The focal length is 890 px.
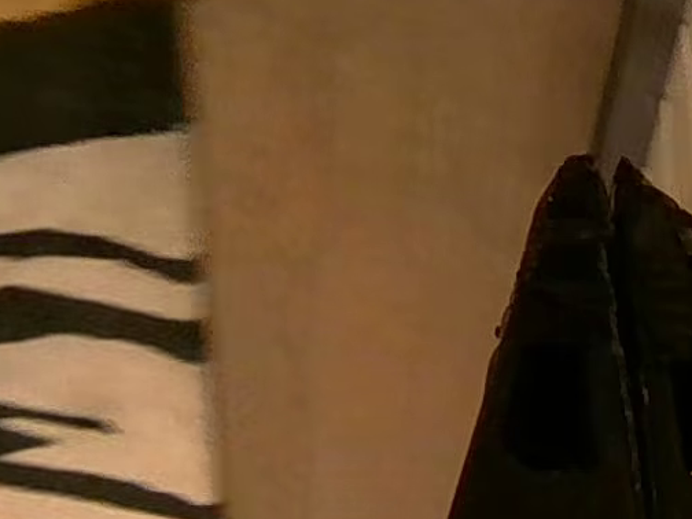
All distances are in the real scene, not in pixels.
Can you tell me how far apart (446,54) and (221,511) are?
453 mm

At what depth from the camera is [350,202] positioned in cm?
57.4

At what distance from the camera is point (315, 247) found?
0.600 meters

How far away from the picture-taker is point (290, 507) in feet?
2.470

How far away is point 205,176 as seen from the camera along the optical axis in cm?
59.0

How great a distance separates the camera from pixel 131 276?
2.123ft

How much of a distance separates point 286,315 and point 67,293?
155mm

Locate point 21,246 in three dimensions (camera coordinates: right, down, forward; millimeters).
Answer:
(-216, -9, 657)

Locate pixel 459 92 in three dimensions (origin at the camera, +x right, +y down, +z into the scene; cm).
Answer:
(6.7, -9.8, 51.2)

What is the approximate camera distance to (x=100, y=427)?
0.738 meters

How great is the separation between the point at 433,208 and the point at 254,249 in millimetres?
128

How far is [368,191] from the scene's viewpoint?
566 mm

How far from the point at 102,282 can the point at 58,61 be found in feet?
0.526

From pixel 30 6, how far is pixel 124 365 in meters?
0.268

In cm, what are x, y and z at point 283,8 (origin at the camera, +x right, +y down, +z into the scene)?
(-3.3, -14.2, 51.3)

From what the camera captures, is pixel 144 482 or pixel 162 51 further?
pixel 144 482

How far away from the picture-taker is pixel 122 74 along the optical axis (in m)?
0.564

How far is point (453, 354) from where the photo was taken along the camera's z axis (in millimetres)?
623

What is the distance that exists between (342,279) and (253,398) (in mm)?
140
